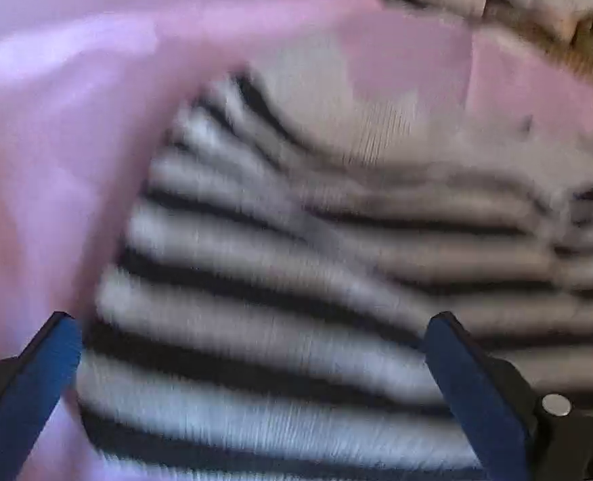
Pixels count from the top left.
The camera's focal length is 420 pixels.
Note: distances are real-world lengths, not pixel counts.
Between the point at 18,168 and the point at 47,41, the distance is 138 millimetres.
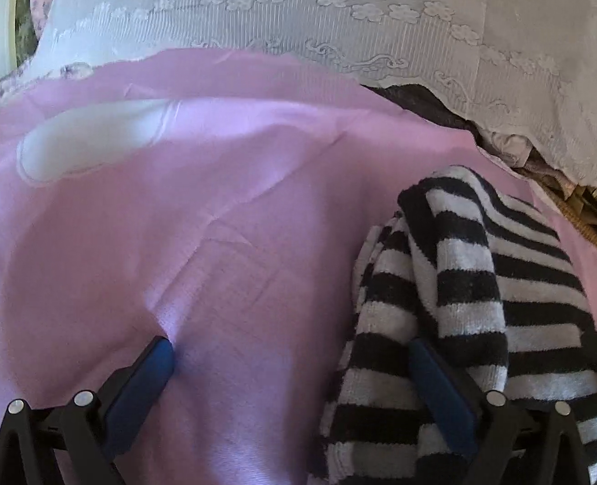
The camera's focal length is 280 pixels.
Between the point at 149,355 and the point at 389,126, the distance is 302 millimetres.
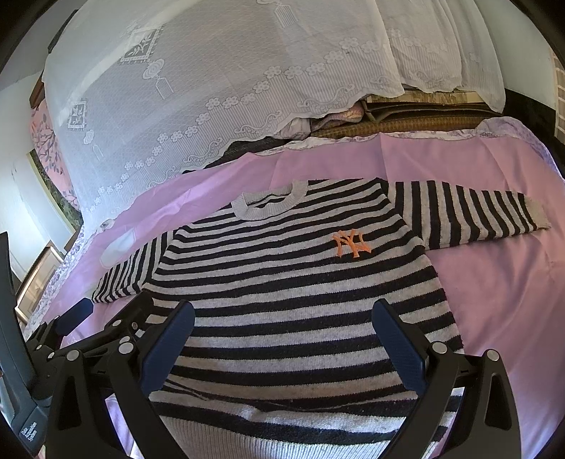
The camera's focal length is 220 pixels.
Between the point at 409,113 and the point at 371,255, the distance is 531 millimetres.
